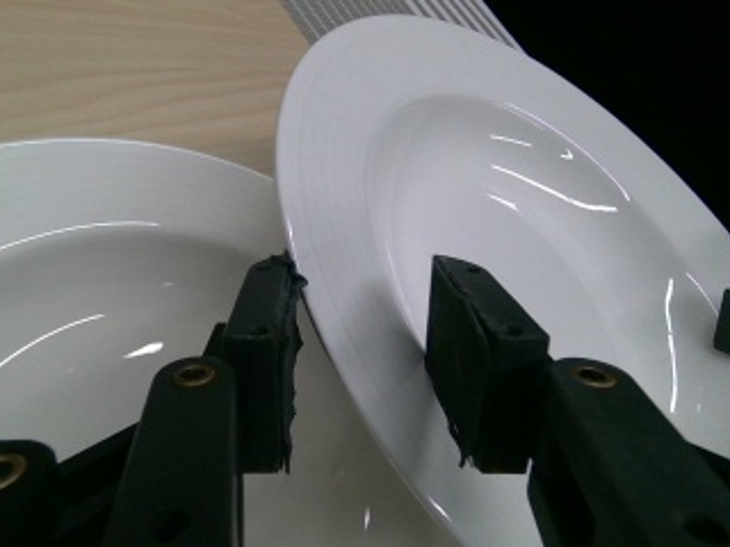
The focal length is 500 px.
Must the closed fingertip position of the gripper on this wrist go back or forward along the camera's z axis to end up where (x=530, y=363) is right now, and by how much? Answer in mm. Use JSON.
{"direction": "back", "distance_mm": 37}

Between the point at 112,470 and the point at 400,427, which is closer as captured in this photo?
the point at 112,470

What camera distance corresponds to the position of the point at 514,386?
0.254 feet

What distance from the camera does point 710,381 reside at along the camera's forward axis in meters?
0.198

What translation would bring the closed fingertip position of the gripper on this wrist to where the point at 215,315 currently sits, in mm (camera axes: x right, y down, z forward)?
(-52, 8, 54)

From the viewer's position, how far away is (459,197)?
18.8 centimetres

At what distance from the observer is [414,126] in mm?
170

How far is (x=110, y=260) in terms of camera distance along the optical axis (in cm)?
14.5

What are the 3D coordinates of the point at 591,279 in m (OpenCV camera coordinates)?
(0.092, 0.002, 0.210)

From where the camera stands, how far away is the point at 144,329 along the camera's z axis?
0.156m

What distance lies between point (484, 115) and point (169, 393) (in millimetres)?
162

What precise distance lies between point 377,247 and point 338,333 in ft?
0.110

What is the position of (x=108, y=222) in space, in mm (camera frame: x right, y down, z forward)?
(-77, -15, 141)

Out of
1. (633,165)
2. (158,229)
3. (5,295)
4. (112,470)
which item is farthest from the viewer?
(633,165)

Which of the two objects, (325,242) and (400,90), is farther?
(400,90)

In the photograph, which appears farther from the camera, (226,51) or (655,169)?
(226,51)

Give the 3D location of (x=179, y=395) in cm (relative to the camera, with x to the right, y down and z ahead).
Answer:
(-2.5, 1.6, 6.4)

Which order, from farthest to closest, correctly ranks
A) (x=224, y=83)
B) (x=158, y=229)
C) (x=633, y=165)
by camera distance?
(x=224, y=83) > (x=633, y=165) > (x=158, y=229)

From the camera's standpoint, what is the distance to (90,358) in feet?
0.475

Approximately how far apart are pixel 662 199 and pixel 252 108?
0.661ft

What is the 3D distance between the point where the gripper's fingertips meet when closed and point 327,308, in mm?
17

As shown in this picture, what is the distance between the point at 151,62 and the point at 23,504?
0.796ft

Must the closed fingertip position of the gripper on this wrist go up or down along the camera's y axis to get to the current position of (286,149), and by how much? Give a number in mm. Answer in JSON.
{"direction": "up", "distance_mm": 35}

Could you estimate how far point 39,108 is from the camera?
19.2 centimetres

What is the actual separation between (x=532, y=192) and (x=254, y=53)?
18.5 cm

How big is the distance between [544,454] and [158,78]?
0.790ft

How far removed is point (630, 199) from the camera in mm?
217
